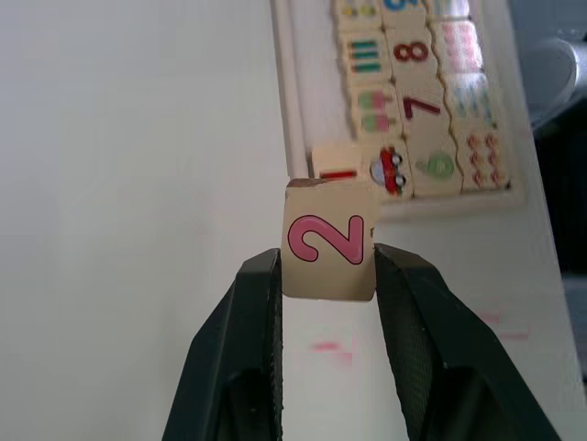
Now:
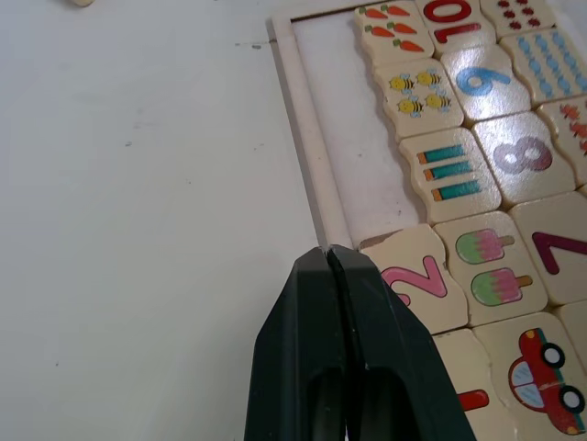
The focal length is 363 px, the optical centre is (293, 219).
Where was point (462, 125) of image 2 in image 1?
[379, 28]
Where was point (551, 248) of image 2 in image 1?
[411, 105]
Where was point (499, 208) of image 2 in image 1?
[389, 80]
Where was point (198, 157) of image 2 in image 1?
[209, 29]
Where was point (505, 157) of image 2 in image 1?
[400, 52]
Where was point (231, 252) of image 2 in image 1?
[226, 89]
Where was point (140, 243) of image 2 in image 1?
[171, 78]
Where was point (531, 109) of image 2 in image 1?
[425, 24]
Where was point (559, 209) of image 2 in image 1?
[422, 85]
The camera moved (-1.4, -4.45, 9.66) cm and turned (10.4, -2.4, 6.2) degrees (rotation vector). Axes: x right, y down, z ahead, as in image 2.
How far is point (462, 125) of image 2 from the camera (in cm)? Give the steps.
Match in image 1: (379, 28)
Lens distortion: small
With the camera's turn undone = (379, 28) rotated by (-10.4, 2.4, -6.2) degrees = (372, 96)
Disparity in x = 372 - 462 = -90 px
Pixels from centre = 372 - 293 = 79 px
Depth = (focal length * move right - pixels from centre * move ahead) / disparity = (363 * (-1.4) - 79 * 9.66) / (-90) = (-508.2 - 763.14) / (-90) = -1271.34 / (-90) = 14.1 cm
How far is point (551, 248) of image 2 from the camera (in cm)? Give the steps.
Match in image 1: (411, 105)
Lens distortion: small
With the camera's turn undone = (411, 105) rotated by (-10.4, 2.4, -6.2) degrees = (413, 161)
Disparity in x = 413 - 551 = -138 px
Pixels from centre = 413 - 293 = 120 px
Depth = (focal length * move right - pixels from centre * move ahead) / disparity = (363 * (-1.4) - 120 * 9.66) / (-138) = (-508.2 - 1159.2) / (-138) = -1667.4 / (-138) = 12.1 cm
